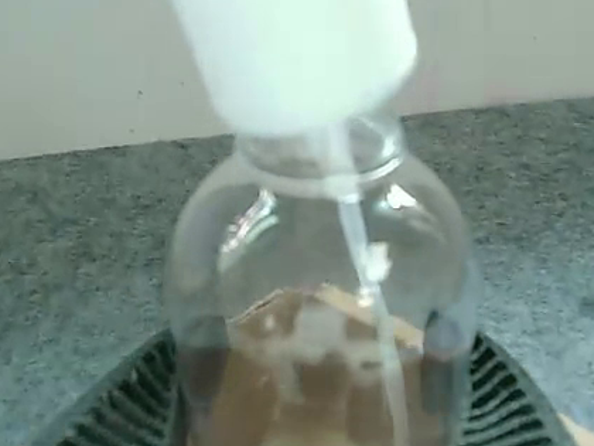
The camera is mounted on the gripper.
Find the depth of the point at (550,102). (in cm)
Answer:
30.3
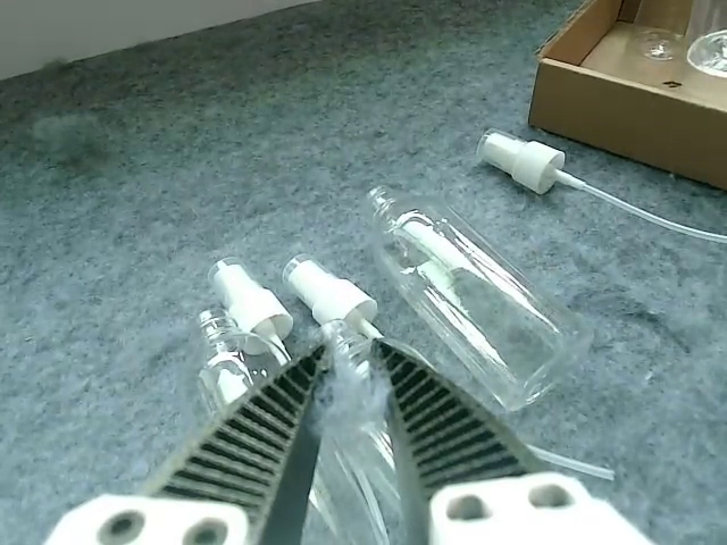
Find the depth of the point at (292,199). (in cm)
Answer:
27.9
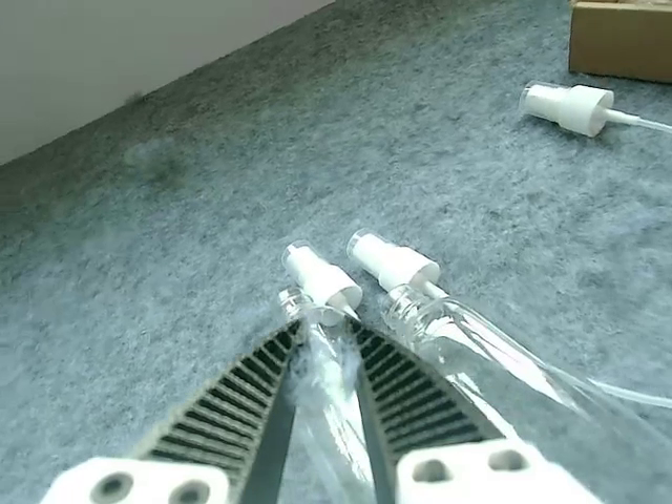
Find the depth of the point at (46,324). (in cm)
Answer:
28.3
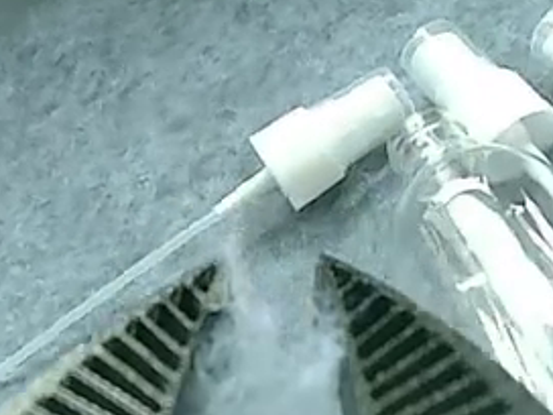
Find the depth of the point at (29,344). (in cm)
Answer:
26.6
